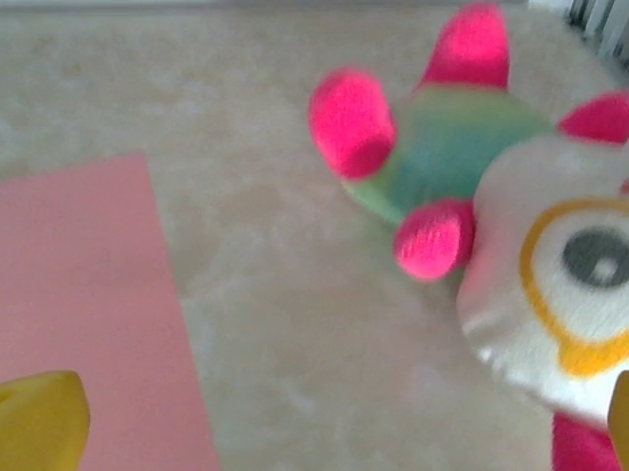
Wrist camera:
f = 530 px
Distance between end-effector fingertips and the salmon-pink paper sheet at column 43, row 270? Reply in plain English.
The gap from the gripper tips to the salmon-pink paper sheet at column 43, row 270 is around 19.6 cm.
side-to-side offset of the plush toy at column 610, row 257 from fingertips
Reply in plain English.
I need to move sideways to line up with the plush toy at column 610, row 257, and the move is 8.0 cm to the right.
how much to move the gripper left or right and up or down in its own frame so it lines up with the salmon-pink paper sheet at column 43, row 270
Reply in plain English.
The sideways and vertical offset from the gripper's axis to the salmon-pink paper sheet at column 43, row 270 is 13.5 cm to the left and 5.8 cm down.
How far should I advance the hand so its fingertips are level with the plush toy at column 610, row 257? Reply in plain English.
The gripper's remaining advance to be level with the plush toy at column 610, row 257 is 6.9 cm.
